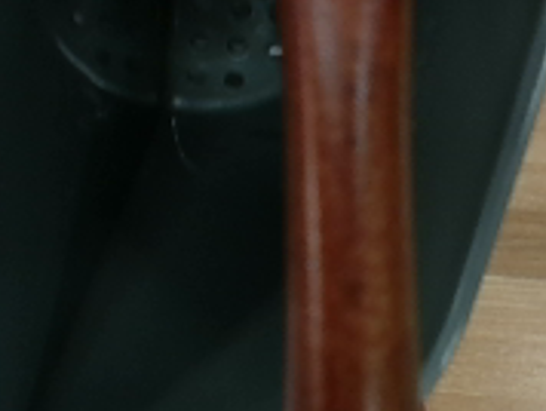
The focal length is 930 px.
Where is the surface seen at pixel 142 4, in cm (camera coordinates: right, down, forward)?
(-2.3, -3.6, 16.6)

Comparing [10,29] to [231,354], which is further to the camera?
[231,354]

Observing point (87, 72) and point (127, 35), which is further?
point (127, 35)

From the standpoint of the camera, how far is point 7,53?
0.100 meters

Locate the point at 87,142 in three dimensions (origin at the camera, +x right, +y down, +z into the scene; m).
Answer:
(-0.028, -0.009, 0.141)

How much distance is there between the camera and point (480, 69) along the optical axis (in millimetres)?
99

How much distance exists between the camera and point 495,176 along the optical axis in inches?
3.59

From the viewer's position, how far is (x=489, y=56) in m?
0.096

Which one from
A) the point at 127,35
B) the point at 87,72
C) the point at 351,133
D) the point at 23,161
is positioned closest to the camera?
the point at 351,133

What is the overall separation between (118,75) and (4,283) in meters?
0.054

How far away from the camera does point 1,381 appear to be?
0.384ft

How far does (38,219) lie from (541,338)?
23.7 cm

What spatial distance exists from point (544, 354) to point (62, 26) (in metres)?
0.248

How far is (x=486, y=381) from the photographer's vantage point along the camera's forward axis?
332 millimetres

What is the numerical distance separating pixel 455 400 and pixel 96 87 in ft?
0.763

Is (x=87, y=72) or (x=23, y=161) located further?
(x=87, y=72)

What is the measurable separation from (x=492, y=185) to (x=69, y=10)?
0.200ft

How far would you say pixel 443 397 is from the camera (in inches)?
13.22

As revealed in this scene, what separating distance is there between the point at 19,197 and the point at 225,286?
52mm

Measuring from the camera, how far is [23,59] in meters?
0.105

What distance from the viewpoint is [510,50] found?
3.50 inches

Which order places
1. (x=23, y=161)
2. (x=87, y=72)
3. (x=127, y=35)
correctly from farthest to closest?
(x=127, y=35)
(x=87, y=72)
(x=23, y=161)

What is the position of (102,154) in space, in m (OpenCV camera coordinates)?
(-0.028, -0.008, 0.152)
